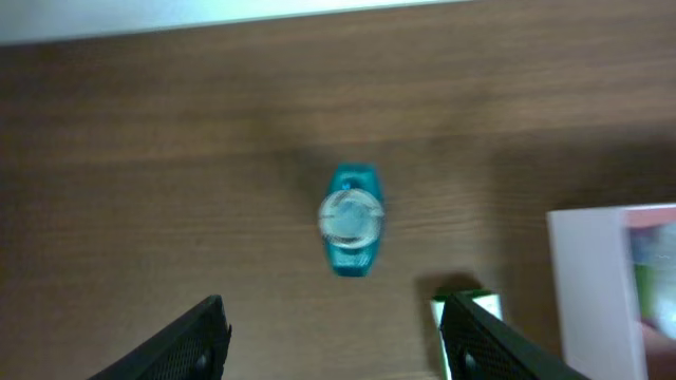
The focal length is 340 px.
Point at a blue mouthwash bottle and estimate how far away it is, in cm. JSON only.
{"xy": [351, 210], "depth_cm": 17.8}
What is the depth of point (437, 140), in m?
0.355
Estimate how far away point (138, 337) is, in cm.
35.5
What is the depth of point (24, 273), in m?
0.370
